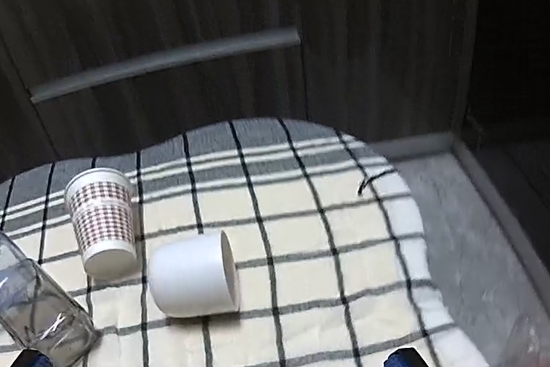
If the photo were rotated 180 degrees, would the white cup located at x=193, y=276 be to the left or right of the patterned paper cup located at x=98, y=199? Format: JSON -> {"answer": "left"}
With image x growing to the right, if the target is the patterned paper cup located at x=98, y=199 and the gripper is at the white cup located at x=193, y=276, is the error (target x minus gripper x) negative or positive? Format: JSON -> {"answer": "negative"}
After applying np.flipud to the image, which would appear lower, the patterned paper cup located at x=98, y=199 or the white cup located at x=193, y=276? Format: JSON -> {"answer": "the patterned paper cup"}
If a horizontal line sweeps up the photo from its bottom edge, which would it touch first, the white cup located at x=193, y=276 or the patterned paper cup located at x=98, y=199? Format: JSON -> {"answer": "the white cup"}
